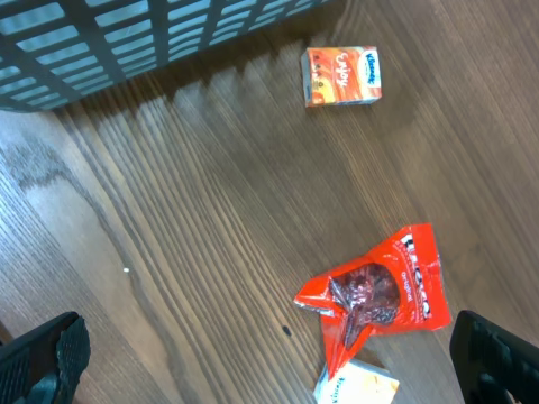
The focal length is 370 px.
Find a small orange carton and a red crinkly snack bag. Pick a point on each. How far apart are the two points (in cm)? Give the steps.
Small orange carton: pixel (340, 69), depth ≈ 35.0 cm
Red crinkly snack bag: pixel (377, 296), depth ≈ 34.3 cm
Gap across the image ≈ 22.0 cm
Depth gap = 35.0 − 34.3 = 0.7 cm
Total distance = √(gap across the image² + depth gap²) = √(22.0² + 0.7²) = 22.0 cm
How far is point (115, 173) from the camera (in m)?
0.334
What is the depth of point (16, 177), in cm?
31.6
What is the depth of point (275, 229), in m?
0.366
